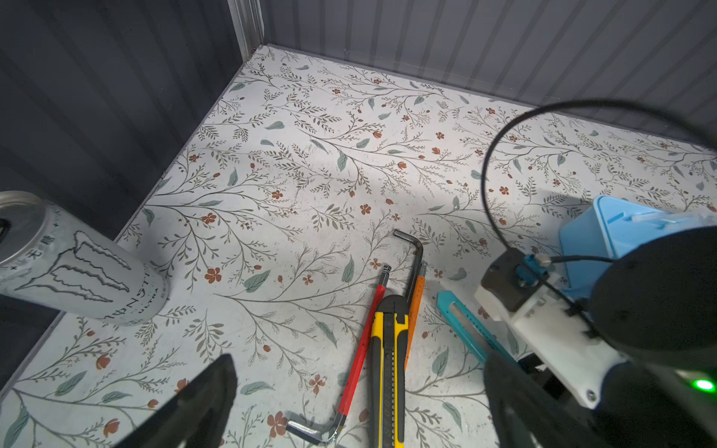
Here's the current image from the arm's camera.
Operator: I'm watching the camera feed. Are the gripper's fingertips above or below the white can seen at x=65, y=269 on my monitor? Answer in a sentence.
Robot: In the picture, the gripper's fingertips are below the white can seen at x=65, y=269.
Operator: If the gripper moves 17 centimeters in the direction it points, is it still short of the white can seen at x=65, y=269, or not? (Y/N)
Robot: N
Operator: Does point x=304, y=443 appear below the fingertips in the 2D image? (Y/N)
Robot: Y.
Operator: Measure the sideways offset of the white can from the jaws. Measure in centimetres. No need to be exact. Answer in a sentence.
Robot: The left-right offset of the white can with respect to the end effector is 20 centimeters to the left.
